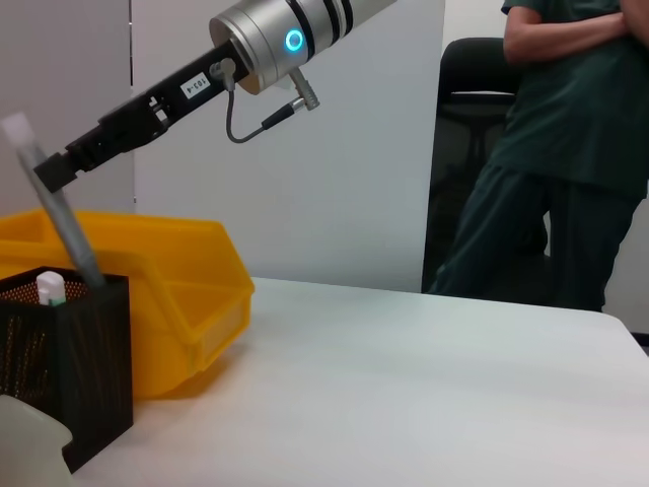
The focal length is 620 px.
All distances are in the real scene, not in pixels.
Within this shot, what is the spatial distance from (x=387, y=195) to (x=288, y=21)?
41.8 cm

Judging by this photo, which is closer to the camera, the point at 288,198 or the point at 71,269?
the point at 71,269

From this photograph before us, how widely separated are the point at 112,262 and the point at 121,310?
0.046 m

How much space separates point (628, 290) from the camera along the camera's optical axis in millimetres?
2580

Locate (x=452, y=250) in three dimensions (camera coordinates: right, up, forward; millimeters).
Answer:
(384, -12, 1751)

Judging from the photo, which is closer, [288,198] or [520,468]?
[520,468]

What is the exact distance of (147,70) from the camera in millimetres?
804

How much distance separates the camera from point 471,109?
2268 mm

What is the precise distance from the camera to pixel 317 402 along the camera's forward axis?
0.487m

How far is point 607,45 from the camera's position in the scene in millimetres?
1337

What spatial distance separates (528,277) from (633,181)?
70.4 centimetres

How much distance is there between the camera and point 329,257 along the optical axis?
84.6 cm

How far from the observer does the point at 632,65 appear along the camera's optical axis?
1337 mm

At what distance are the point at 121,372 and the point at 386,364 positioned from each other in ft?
0.796

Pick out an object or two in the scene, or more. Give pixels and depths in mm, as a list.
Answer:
- white-capped glue stick (49, 286): 358 mm

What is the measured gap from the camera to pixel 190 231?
0.566 meters

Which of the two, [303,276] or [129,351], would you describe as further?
[303,276]

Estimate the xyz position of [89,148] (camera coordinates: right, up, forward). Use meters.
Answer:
(-0.145, 0.062, 0.398)
